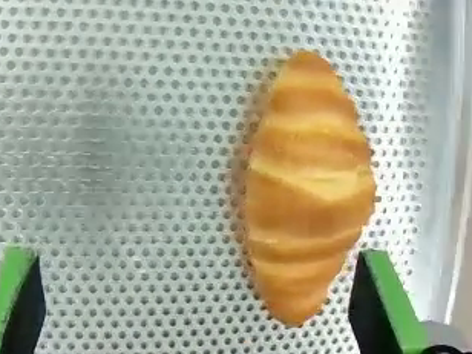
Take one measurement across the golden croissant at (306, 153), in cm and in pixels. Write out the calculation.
Actual span: about 14.6 cm
Edges: (298, 327), (311, 50)
Span in the image = sqrt((311 - 298)^2 + (327 - 50)^2) = 277 px
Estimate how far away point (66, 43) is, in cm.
27.6
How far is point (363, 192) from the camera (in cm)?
25.8
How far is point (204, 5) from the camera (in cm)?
28.8
